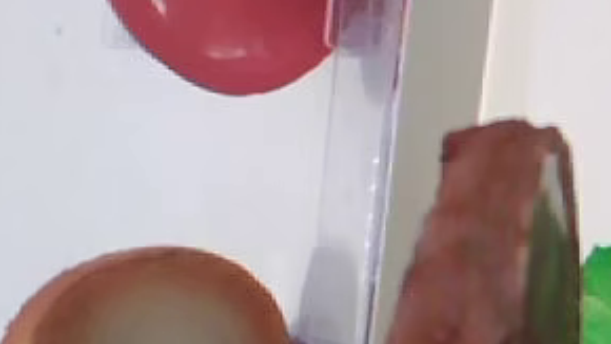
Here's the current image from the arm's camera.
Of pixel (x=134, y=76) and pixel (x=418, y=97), pixel (x=134, y=76) is lower.
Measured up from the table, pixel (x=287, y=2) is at 0.039 m.
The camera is 0.212 m above the table.
